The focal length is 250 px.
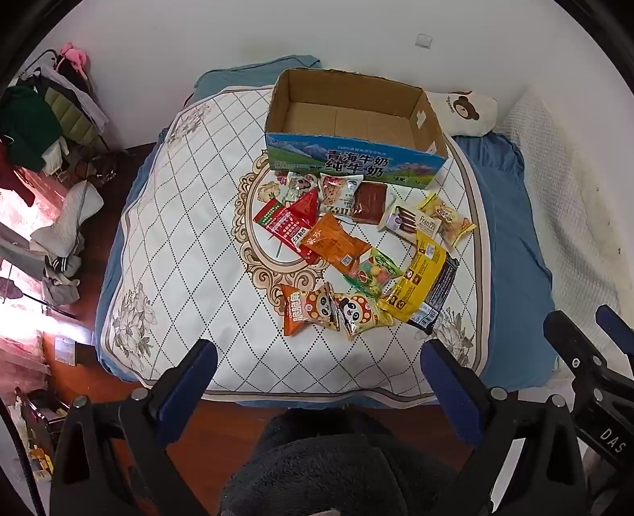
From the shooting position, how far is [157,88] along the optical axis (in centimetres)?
101.7

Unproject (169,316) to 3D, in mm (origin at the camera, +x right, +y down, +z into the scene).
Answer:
(-244, 95, 350)

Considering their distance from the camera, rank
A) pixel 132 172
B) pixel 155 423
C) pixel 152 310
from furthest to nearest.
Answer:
pixel 132 172
pixel 152 310
pixel 155 423

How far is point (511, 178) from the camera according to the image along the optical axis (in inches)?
37.07

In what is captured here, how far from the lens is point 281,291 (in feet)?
1.252

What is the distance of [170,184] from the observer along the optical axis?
0.425 meters

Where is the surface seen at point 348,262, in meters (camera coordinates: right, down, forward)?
(0.050, 0.007, 0.400)

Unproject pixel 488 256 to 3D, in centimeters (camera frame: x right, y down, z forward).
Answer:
(35.2, -0.7, 42.6)

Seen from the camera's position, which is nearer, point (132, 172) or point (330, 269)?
point (330, 269)

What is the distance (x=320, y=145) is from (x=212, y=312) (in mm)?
309

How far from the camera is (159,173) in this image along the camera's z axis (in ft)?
1.441

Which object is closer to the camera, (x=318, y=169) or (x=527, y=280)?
(x=318, y=169)

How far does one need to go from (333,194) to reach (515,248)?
2.965ft

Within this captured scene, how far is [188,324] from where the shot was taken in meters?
0.349

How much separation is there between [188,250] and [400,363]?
0.400 metres

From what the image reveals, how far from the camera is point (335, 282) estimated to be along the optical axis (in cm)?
39.2

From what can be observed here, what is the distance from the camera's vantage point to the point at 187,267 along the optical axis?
0.372 metres

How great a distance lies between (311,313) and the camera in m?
0.355

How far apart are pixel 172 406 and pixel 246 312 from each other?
0.309 m

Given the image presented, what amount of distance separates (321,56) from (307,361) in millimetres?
1335

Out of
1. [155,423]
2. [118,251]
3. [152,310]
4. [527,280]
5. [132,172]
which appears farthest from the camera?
[132,172]

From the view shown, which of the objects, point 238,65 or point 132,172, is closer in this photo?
point 238,65

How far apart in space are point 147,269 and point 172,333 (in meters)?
0.124
